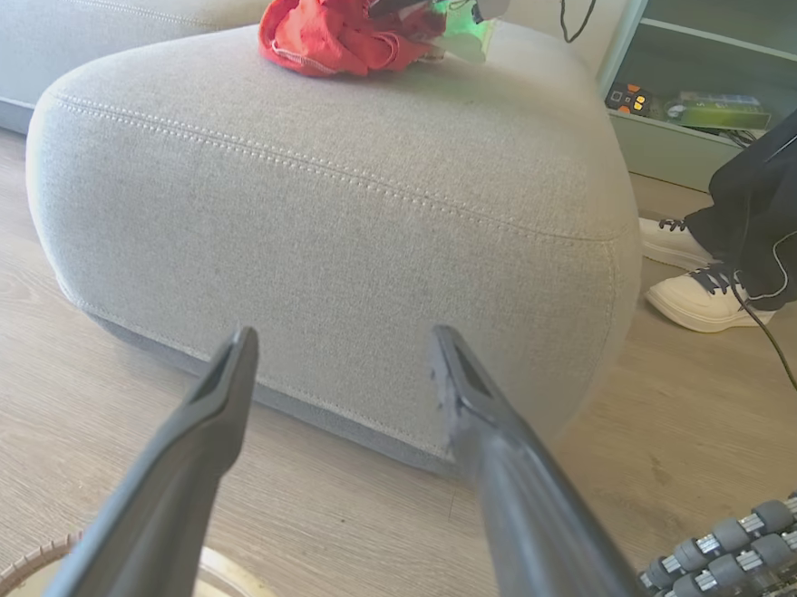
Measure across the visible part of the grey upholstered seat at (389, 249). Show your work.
Physical size ≈ 55.4 cm
Edge pixels: (43, 249), (640, 249)
Size in pixels = 640 - 43 = 597 px
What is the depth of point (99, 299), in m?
0.471
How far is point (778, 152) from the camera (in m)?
0.712
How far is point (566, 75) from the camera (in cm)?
56.0
